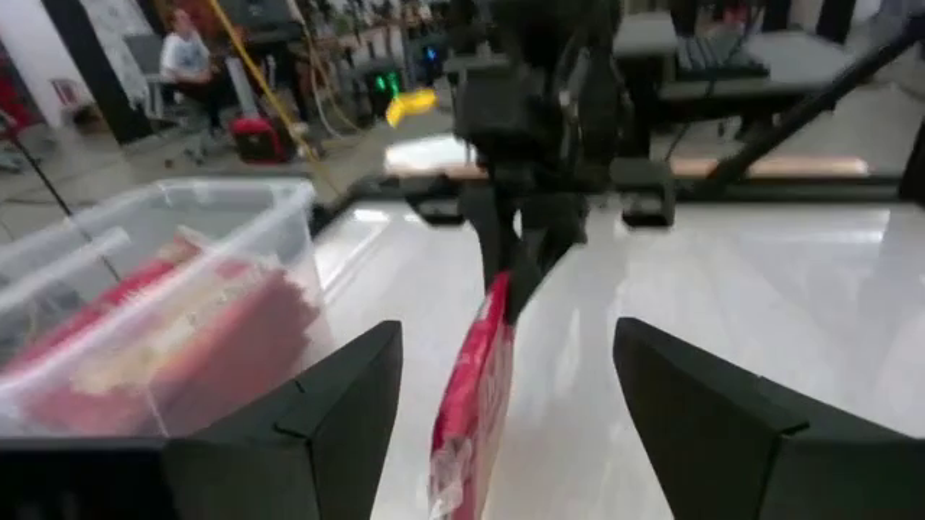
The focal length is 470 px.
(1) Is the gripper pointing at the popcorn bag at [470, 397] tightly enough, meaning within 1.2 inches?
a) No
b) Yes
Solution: a
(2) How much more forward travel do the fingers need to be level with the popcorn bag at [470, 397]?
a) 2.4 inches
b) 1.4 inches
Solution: a
